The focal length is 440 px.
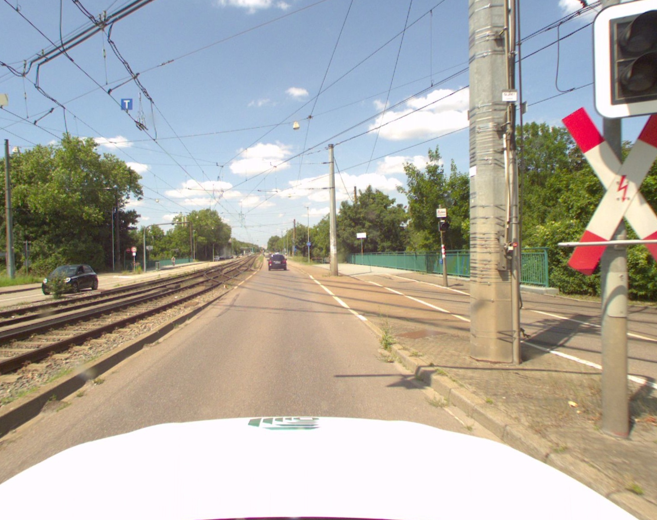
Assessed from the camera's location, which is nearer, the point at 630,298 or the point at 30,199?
the point at 630,298

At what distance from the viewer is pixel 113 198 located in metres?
60.1

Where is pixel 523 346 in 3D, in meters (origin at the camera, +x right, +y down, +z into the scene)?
(3.02, 1.35, 7.38)

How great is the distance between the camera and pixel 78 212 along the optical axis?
5067 cm

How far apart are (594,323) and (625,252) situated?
190 inches

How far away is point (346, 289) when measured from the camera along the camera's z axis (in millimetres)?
18185

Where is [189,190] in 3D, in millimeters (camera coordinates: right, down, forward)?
(-8550, -4199, 25524)

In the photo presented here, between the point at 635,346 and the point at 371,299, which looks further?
the point at 371,299

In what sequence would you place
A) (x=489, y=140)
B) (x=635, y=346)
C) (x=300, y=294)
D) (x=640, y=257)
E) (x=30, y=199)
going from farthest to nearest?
(x=30, y=199), (x=300, y=294), (x=640, y=257), (x=635, y=346), (x=489, y=140)

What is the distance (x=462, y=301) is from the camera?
13080 mm

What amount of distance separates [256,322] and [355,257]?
4521 cm

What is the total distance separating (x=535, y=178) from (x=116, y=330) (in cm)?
4522

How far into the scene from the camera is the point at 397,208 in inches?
2424

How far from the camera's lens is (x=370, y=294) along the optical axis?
15.8 metres

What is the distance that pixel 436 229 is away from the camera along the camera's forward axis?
24.2m

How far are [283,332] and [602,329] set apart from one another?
20.0 ft

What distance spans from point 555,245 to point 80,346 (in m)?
14.6

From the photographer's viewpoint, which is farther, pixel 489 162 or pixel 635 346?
pixel 635 346

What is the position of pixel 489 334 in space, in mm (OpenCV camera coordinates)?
(2067, 963, 6073)

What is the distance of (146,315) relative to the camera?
11286 millimetres

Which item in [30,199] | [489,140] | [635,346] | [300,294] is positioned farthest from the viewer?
[30,199]

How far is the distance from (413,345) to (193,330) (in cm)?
444

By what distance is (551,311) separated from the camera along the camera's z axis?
37.4ft
